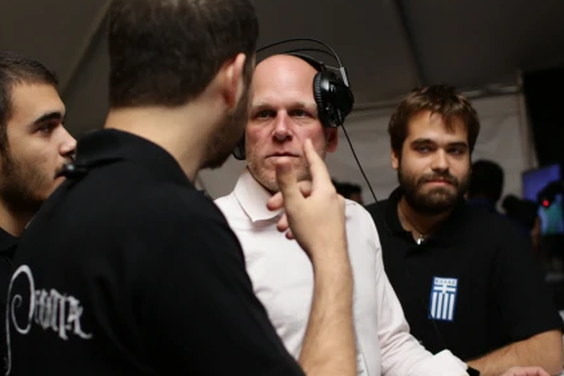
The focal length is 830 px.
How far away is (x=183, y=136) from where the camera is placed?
40.3 inches

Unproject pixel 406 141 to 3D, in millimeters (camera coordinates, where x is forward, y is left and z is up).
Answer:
(2390, -360, 134)

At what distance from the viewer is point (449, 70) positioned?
6.23 metres

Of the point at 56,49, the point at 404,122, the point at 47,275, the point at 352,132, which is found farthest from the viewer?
the point at 352,132

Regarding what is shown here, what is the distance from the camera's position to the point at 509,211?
5560 mm

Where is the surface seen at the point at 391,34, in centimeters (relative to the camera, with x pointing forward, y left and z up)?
(586, -77, 108)

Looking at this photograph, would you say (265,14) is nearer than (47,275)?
No

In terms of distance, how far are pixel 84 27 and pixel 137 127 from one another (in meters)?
4.37

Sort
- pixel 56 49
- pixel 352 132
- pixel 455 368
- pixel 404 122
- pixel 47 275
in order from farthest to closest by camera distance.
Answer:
pixel 352 132 > pixel 56 49 > pixel 404 122 > pixel 455 368 > pixel 47 275

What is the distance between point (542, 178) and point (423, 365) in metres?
4.47

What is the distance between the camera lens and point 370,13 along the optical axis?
5656mm

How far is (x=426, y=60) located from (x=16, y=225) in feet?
15.8

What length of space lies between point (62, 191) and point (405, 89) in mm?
5363

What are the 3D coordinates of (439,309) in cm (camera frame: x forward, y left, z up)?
(219, -42, -33)

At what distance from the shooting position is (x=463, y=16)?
5.82 m

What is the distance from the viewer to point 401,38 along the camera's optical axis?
5926mm

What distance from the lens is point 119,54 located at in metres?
1.04

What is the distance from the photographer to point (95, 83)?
5.28 m

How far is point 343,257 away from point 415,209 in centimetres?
130

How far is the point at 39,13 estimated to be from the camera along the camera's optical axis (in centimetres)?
503

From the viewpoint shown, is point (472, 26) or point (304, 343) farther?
point (472, 26)

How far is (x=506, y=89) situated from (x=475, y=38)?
0.57 m

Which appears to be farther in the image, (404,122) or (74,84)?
(74,84)
